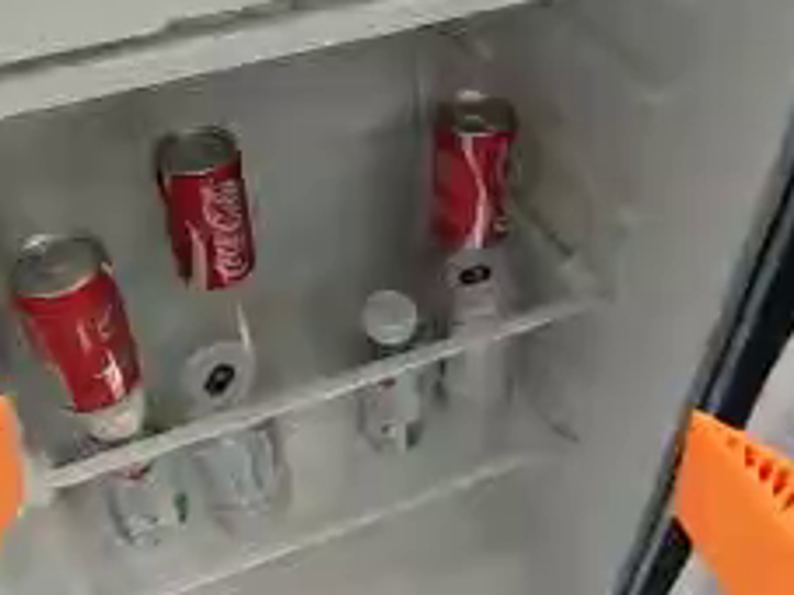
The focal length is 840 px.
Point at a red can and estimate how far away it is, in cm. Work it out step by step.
Position in the image: (477, 127)
Edge pixels: (467, 245), (478, 91)
Size in the image = √((478 − 467)² + (245 − 91)²) = 154 px
True size ≈ 10.9 cm
Distance = focal length × true size / size in the image = 840 × 10.9 / 154 = 59.5 cm
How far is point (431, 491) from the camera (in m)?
0.67
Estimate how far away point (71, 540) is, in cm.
58.3
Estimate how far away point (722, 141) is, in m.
0.43
